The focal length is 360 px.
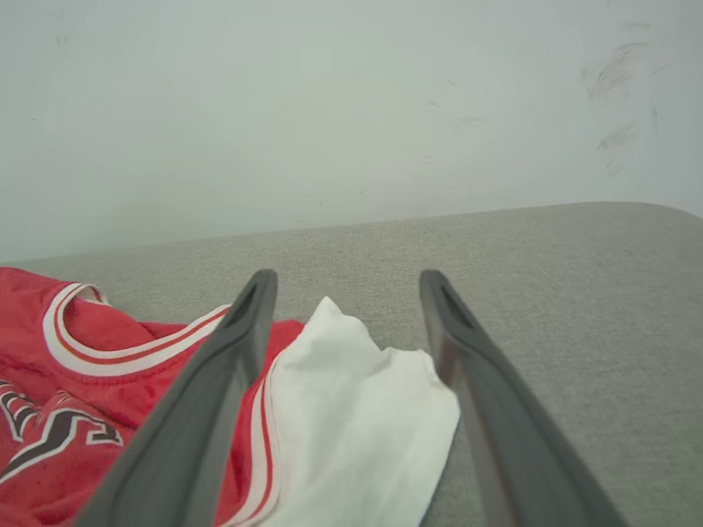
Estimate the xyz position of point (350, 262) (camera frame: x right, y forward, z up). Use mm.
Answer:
(0, 325, 1)

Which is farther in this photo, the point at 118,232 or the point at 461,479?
the point at 118,232

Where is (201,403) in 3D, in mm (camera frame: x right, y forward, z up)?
(-29, 67, -27)

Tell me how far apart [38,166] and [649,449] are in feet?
2.591

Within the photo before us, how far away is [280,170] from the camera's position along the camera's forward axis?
1.764 ft

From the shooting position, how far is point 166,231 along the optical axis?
60.1cm

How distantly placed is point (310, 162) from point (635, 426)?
47.2cm

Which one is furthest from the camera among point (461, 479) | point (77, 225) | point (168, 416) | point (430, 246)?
point (77, 225)

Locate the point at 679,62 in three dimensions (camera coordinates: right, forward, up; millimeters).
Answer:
(424, 440, 260)

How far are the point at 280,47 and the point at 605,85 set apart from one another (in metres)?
0.429

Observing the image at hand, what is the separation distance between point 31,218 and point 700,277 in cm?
89.3

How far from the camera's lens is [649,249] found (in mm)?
295

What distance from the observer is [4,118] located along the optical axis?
510mm

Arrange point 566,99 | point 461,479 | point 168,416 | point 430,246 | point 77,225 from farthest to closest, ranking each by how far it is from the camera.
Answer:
point 77,225 > point 566,99 > point 430,246 > point 461,479 > point 168,416

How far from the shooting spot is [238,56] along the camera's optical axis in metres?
0.460

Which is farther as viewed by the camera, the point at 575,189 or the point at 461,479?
the point at 575,189

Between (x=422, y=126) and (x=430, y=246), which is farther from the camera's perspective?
(x=422, y=126)

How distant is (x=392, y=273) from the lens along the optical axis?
11.87 inches

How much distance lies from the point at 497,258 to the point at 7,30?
689mm

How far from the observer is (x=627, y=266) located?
10.96 inches

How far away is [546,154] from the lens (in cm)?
51.0

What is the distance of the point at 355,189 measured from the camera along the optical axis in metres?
0.550

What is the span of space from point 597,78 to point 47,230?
35.15 inches
